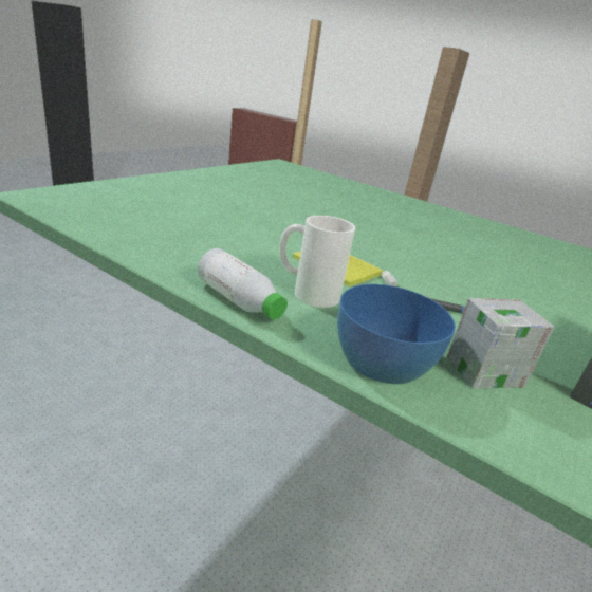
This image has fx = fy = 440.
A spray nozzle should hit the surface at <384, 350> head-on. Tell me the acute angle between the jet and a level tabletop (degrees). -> 4
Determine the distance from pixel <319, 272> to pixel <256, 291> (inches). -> 3.7
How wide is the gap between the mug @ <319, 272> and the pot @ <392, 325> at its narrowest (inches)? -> 2.3
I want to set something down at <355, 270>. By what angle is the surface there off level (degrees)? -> 0
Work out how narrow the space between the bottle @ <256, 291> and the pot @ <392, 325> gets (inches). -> 2.6
